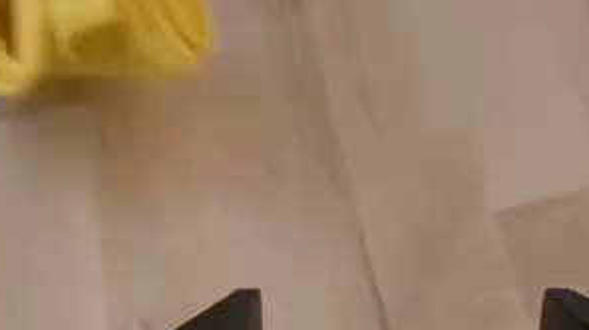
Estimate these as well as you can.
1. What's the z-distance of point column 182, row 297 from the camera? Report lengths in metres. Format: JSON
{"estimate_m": 0.225}
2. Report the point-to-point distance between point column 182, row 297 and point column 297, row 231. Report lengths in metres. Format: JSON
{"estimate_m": 0.045}
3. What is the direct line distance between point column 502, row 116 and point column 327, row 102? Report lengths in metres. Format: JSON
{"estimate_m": 0.066}
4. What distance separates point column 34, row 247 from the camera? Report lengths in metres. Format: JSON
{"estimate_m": 0.239}
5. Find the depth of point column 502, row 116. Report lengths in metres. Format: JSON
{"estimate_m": 0.237}
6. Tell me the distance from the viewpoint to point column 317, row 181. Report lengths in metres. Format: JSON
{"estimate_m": 0.236}
